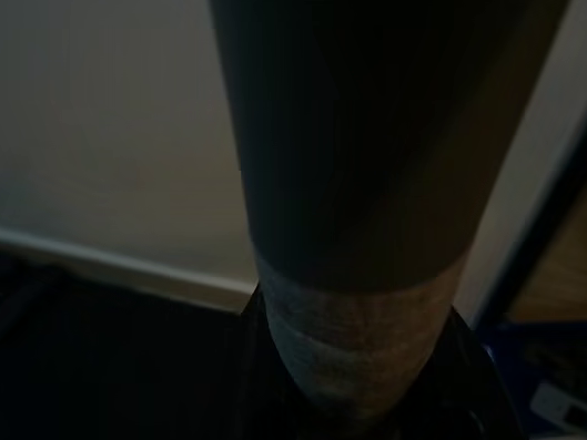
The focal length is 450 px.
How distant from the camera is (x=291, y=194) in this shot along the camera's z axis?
0.05 metres

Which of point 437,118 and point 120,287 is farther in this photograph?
point 120,287

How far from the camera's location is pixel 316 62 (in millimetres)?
45

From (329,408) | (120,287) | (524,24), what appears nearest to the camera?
(524,24)

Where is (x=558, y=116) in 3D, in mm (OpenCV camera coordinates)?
(262, -102, 433)

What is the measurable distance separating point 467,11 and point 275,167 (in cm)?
2.6

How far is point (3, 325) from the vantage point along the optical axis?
33.18 inches

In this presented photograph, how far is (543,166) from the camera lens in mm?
482

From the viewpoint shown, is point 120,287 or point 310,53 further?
point 120,287

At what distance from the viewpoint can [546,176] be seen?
19.34 inches

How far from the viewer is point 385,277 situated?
0.06m

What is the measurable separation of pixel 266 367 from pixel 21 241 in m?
0.99

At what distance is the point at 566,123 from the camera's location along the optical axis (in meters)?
0.44

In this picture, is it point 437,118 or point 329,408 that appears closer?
point 437,118

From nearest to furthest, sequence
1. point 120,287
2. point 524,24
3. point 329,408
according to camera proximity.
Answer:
point 524,24 < point 329,408 < point 120,287

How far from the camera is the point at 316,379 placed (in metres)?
0.06

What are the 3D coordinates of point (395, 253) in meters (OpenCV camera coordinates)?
(0.012, 0.004, 0.054)

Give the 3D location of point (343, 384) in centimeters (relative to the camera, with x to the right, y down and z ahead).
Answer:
(0.7, 2.2, 6.0)

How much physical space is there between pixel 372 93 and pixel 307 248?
0.02 meters

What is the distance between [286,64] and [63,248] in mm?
947

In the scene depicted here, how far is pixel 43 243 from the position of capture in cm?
89.2

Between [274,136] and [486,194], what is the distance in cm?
2.7

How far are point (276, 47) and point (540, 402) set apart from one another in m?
0.90
